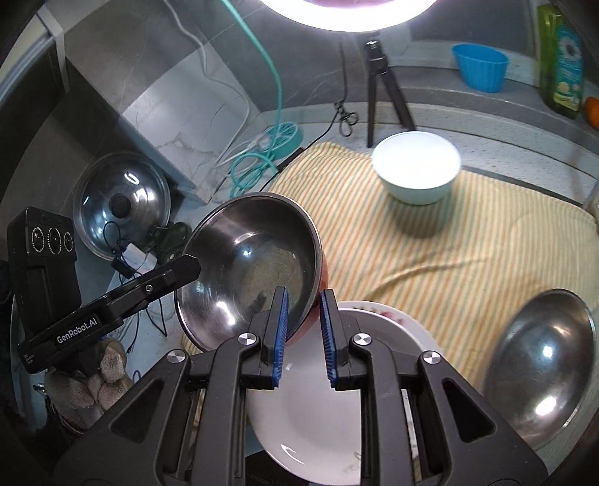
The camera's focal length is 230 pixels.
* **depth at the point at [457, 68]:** 0.293 metres
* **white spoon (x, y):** Not found
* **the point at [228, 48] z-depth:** 0.405 metres
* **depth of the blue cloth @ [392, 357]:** Not visible
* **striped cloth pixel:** [449, 254]
